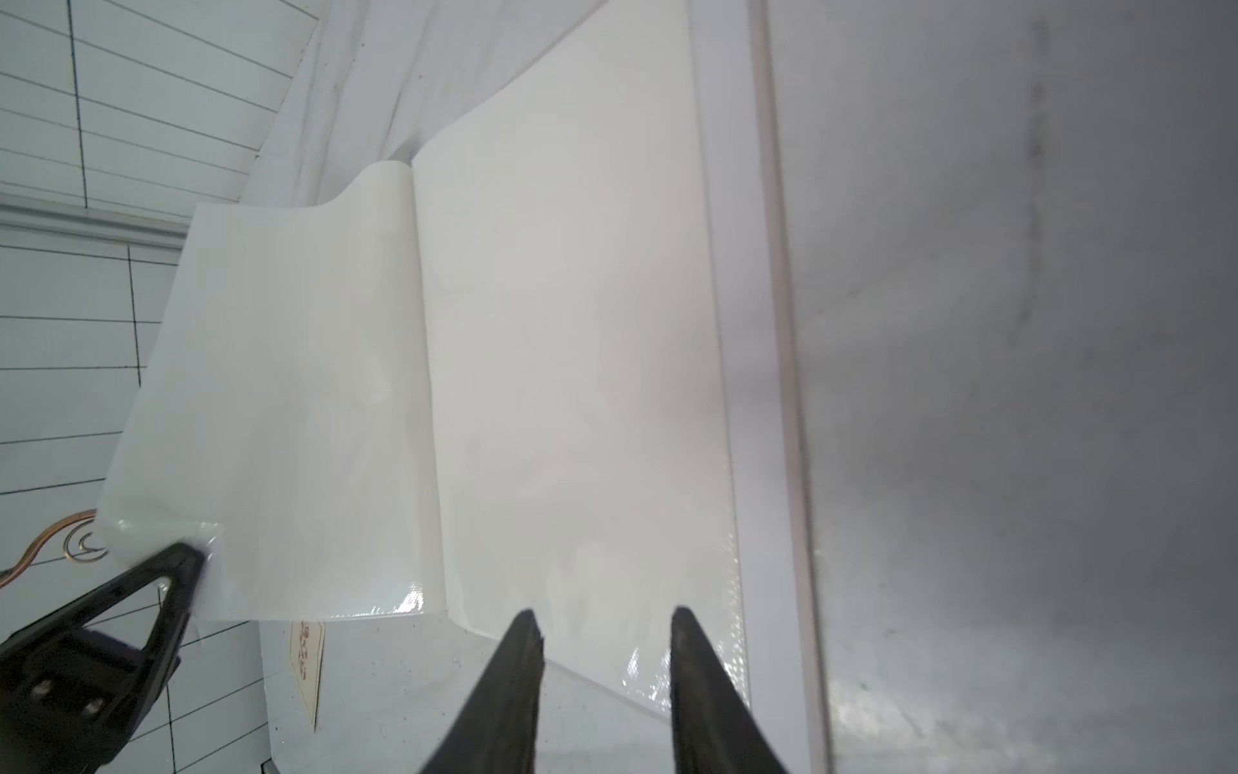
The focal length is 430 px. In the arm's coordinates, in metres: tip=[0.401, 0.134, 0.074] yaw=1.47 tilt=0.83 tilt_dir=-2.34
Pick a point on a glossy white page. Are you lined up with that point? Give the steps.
Glossy white page: at (587, 511)
Where the gripper would land, going straight down: (717, 561)
Offset right in the image ≈ -0.055 m
Offset up in the image ≈ 0.005 m
Image right, in the arm's axes = (cos(yaw), sin(yaw)) = (cos(1.47), sin(1.47)) = (0.101, 0.995)
Image up, in the arm's axes = (-sin(yaw), cos(yaw)) = (-0.995, 0.101)
Move = offset right × image right + offset up × image up = -0.055 × (0.101, 0.995) + 0.005 × (-0.995, 0.101) = (-0.011, -0.054) m
Goal = tip + move = (0.401, 0.134) + (-0.011, -0.054) = (0.390, 0.080) m
Distance to move = √((-0.011)² + (-0.054)²) = 0.055 m
Lined up (within 0.02 m)? 0.055 ≥ 0.02, so no
